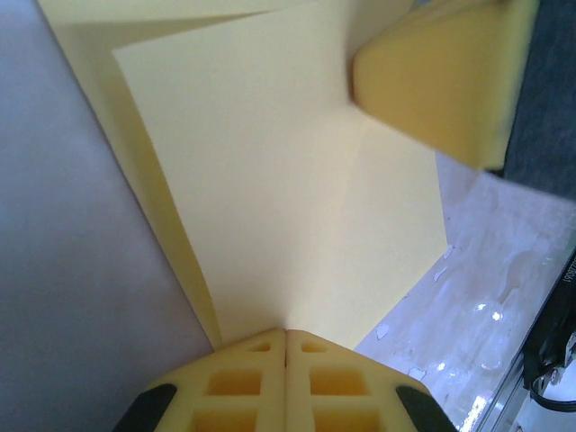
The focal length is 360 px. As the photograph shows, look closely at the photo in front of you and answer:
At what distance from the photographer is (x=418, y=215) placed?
0.127 metres

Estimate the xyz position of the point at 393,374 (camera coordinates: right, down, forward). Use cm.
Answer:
(2.2, 3.0, 6.8)

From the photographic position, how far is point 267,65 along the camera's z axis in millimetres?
76

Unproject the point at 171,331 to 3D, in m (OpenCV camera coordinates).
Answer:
(-0.023, 0.023, 0.074)

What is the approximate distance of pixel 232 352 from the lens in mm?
77

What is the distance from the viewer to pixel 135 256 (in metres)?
0.066

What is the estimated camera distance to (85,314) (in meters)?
0.062

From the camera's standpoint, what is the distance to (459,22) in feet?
0.211

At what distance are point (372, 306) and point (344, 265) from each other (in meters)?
0.024

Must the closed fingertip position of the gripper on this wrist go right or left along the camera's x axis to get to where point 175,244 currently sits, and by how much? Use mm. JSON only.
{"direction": "left", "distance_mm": 22}

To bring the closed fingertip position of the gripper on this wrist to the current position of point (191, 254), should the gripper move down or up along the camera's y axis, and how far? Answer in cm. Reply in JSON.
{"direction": "up", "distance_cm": 2.7}

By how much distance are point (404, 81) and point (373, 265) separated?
2.30 inches

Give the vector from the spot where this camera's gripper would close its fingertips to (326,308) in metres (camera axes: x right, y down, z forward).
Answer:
(0.012, -0.008, 0.010)

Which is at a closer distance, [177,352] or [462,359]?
[177,352]

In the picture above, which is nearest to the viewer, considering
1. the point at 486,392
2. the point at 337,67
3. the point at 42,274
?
the point at 42,274

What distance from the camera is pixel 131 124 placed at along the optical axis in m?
0.061

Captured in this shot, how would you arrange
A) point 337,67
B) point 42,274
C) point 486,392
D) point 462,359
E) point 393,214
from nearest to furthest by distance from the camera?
point 42,274
point 337,67
point 393,214
point 462,359
point 486,392

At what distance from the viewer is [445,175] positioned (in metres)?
0.135

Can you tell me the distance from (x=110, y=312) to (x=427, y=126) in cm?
7.5

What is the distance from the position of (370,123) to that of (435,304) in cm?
9.0

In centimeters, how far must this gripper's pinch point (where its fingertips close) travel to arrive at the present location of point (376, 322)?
4.3

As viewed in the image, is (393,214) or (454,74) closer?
(454,74)

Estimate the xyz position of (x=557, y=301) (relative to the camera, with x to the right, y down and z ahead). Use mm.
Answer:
(221, 66, 281)

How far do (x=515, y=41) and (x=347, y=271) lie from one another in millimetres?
69

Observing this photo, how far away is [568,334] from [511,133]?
0.305 m

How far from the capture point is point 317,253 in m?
0.097

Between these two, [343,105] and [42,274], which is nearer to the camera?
[42,274]
